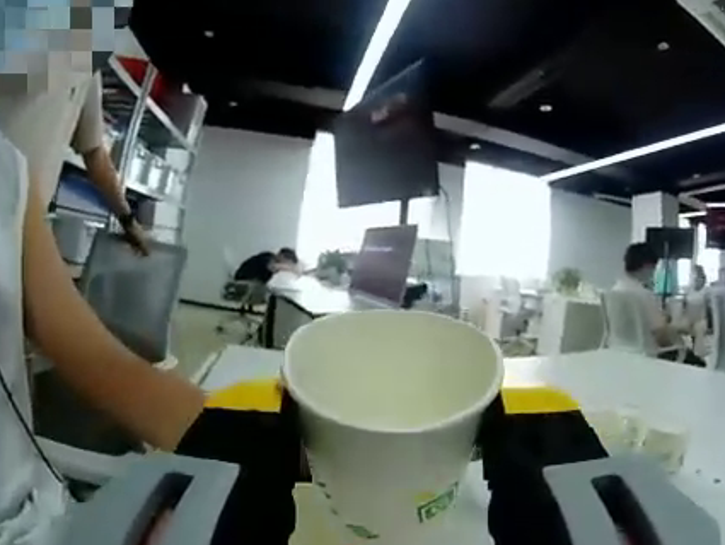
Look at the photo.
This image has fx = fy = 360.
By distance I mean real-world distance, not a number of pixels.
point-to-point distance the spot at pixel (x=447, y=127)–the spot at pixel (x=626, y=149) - 2.67m
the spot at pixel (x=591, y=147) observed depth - 4.15m
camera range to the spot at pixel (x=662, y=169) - 4.04m
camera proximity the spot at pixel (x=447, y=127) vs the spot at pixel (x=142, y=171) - the spot at pixel (x=142, y=171)
